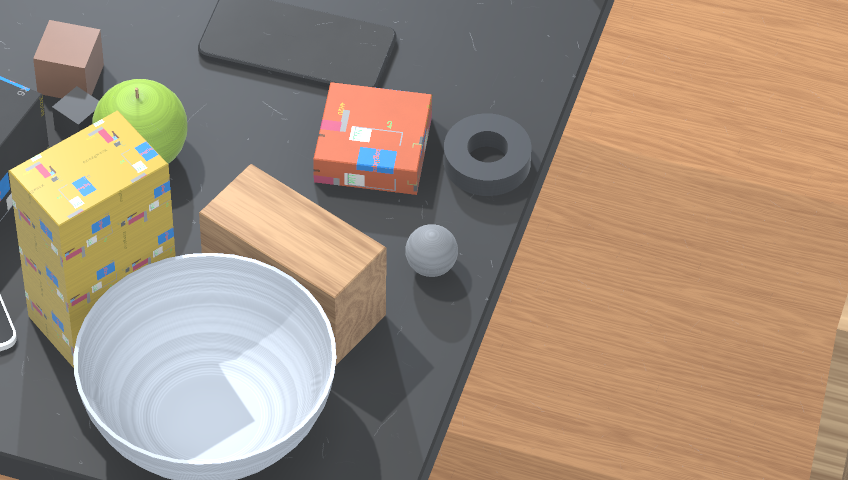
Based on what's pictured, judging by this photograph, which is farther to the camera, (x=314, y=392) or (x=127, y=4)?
(x=127, y=4)

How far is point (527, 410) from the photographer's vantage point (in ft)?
11.150

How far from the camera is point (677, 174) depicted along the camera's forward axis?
11.801 ft

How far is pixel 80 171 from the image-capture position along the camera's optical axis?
2.343 meters

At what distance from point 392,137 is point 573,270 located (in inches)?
38.68

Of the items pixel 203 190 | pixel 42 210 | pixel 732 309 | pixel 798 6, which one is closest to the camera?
pixel 42 210

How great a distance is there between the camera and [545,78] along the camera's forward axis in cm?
263.2

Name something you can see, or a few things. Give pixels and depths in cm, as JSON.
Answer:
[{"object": "block", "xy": [301, 250], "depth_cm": 241.5}, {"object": "bowl", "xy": [205, 366], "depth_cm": 244.4}]

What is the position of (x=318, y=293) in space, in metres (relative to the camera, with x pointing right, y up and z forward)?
(-0.077, -0.039, 2.399)

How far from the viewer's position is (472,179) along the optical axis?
2544 millimetres

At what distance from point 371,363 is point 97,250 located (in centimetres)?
23.2

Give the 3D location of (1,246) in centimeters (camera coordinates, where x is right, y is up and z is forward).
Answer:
(-32.3, -0.5, 252.0)

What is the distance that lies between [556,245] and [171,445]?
46.70 inches

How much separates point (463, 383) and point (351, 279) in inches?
5.30

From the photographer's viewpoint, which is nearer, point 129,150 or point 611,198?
point 129,150

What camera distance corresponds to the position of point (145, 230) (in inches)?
93.89

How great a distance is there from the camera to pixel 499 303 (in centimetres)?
348.4

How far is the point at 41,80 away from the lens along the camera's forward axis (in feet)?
8.537
